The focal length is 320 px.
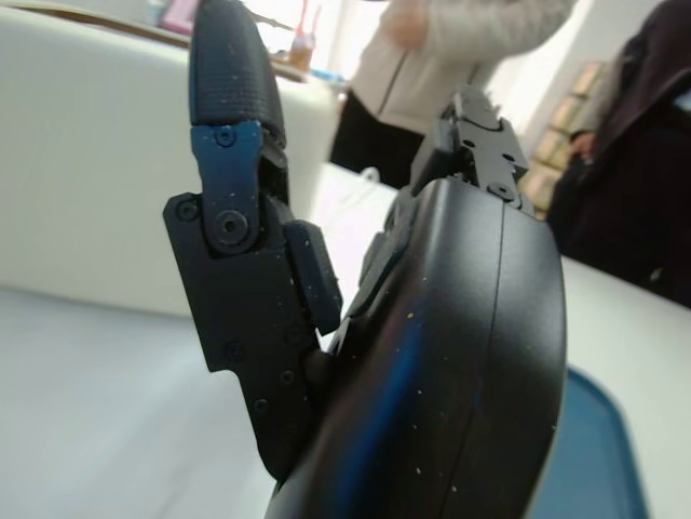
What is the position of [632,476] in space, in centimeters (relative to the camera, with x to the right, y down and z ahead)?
(24.6, 18.3, 25.5)

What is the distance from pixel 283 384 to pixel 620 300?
0.708 m

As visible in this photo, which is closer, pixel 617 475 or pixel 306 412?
pixel 306 412

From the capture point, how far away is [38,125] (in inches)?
6.80

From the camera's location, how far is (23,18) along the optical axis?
0.495ft

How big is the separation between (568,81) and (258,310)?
346.7cm

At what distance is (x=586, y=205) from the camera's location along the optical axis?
2.297ft

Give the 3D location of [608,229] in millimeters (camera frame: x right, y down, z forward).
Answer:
(572, -50, 669)

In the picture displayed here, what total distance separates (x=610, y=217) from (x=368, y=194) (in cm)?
51.7

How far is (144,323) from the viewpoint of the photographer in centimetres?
23.3

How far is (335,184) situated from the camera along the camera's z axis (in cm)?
57.9

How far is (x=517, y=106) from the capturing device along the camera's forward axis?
9.315 feet

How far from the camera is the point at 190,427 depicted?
0.186m

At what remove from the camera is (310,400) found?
0.238ft

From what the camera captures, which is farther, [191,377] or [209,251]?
[191,377]

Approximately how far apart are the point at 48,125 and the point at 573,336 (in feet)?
1.822

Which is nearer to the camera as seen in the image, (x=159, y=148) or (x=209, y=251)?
(x=209, y=251)

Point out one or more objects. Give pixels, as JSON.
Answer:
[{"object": "light jacket", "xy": [452, 65]}]
